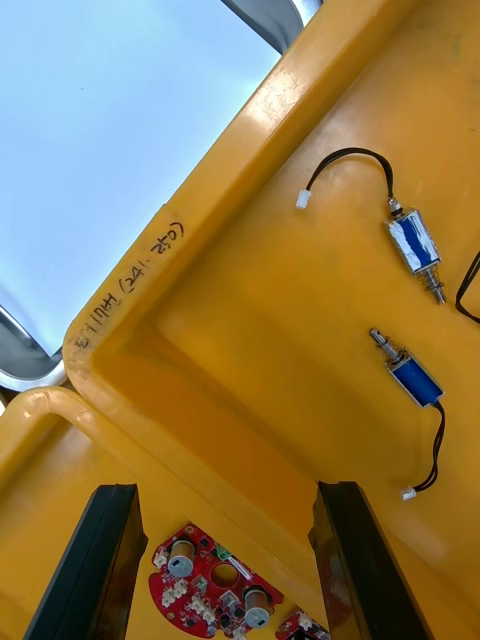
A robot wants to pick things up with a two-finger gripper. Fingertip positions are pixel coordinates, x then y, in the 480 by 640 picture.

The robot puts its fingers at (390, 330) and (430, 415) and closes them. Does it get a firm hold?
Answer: No

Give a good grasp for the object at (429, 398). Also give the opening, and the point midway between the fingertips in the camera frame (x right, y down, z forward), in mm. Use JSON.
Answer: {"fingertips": [[385, 394], [440, 354]], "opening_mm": 37, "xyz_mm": [102, 36, 220]}

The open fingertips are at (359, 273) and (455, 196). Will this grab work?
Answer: Yes

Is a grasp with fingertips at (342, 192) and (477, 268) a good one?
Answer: No

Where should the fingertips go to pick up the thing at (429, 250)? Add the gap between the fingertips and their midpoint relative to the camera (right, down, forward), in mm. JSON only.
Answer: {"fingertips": [[378, 269], [448, 232]], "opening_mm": 38, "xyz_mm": [94, -30, 203]}

